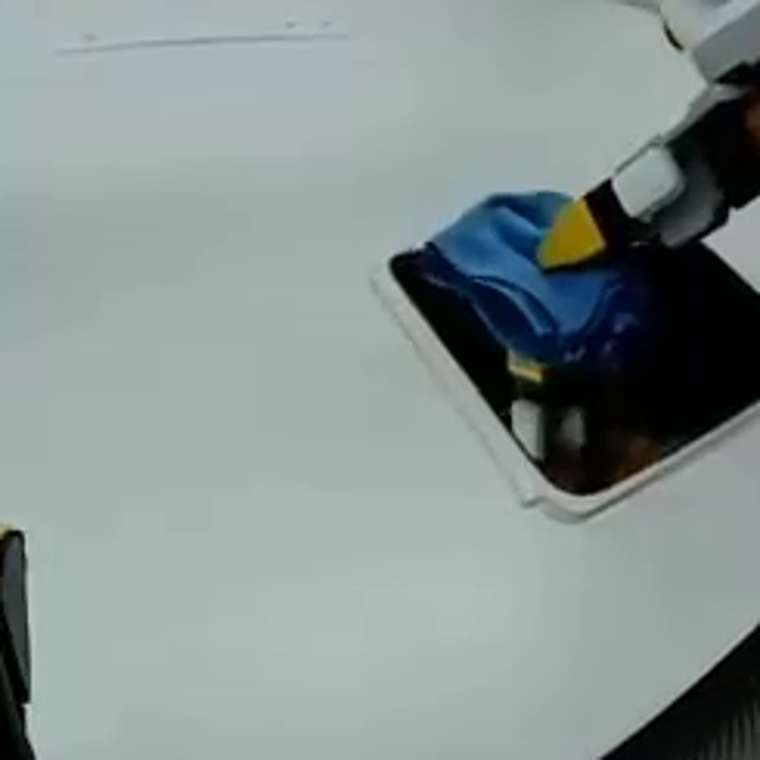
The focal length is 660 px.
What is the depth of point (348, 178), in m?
0.421
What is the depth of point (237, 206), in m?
0.378
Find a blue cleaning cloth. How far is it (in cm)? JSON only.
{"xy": [566, 321], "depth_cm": 30.2}
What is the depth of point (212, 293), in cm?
31.7
